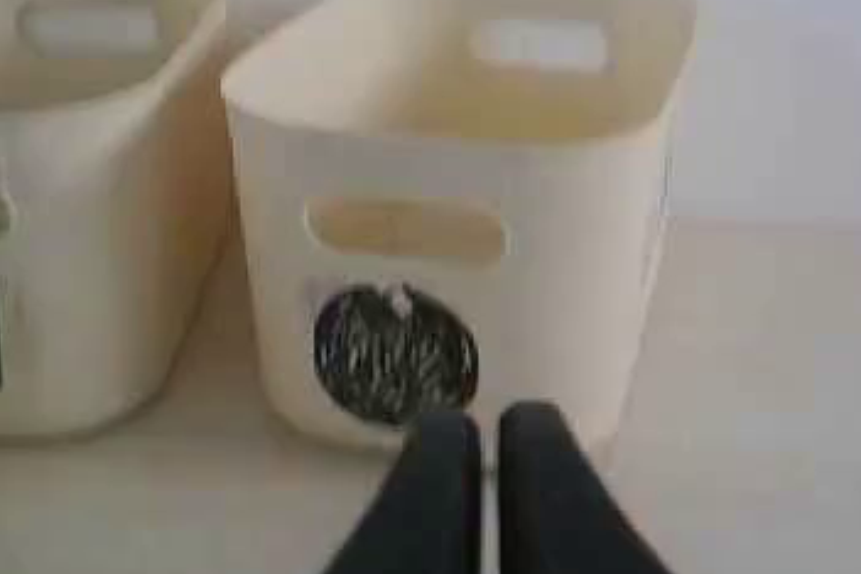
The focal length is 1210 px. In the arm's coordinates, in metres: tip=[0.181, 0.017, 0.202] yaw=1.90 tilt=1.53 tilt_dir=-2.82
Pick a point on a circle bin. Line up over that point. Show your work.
Circle bin: at (450, 195)
Spot straight below the gripper: below the picture
Offset right in the picture ≈ -0.009 m
Offset up in the picture ≈ 0.302 m
Picture right, in the arm's axes = (cos(yaw), sin(yaw)) = (cos(1.90), sin(1.90)) = (-0.323, 0.946)
Picture up, in the arm's axes = (-sin(yaw), cos(yaw)) = (-0.946, -0.323)
Move = offset right · picture right + offset up · picture up = -0.009 · (-0.323, 0.946) + 0.302 · (-0.946, -0.323) = (-0.283, -0.106) m
Goal = tip + move = (0.181, 0.017) + (-0.283, -0.106) = (-0.102, -0.089) m
Length of the move = √((-0.283)² + (-0.106)²) = 0.302 m
Lined up before moving (within 0.02 m)? 0.302 ≥ 0.02, so no
